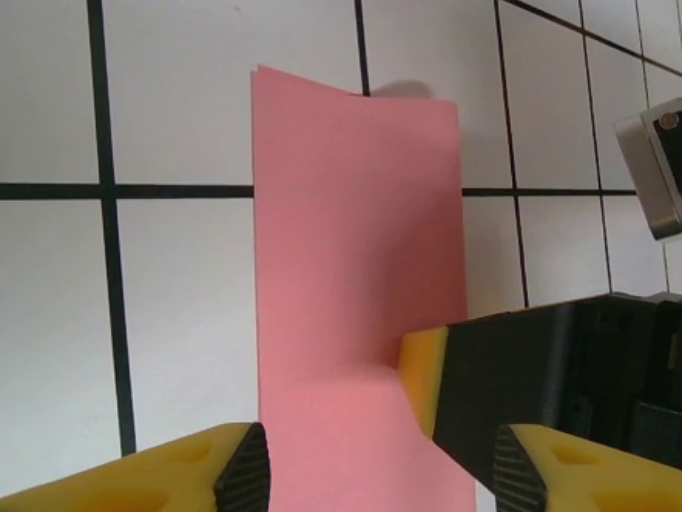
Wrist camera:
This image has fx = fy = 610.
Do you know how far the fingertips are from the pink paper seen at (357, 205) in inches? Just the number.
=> 5.2
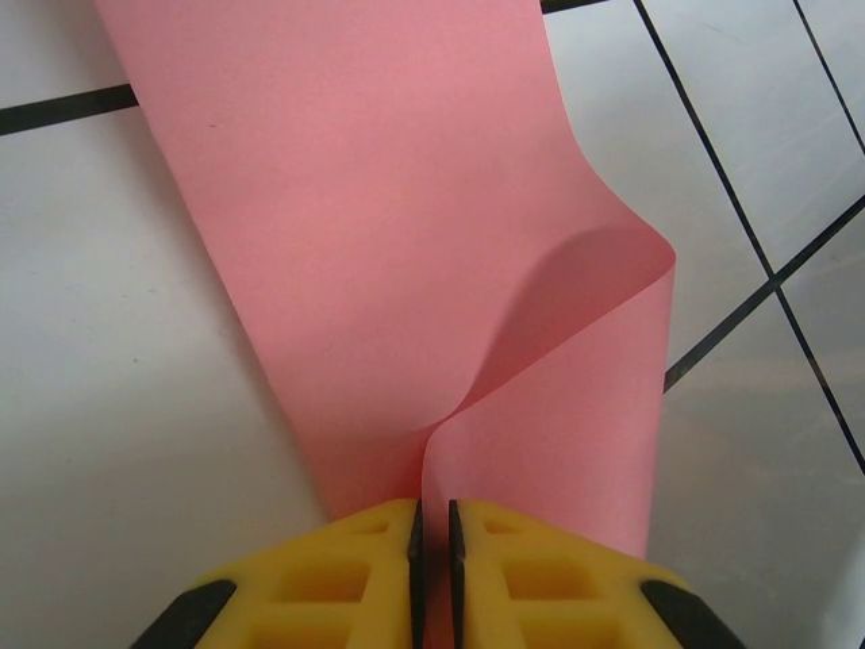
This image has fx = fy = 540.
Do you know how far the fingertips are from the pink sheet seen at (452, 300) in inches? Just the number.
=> 1.6
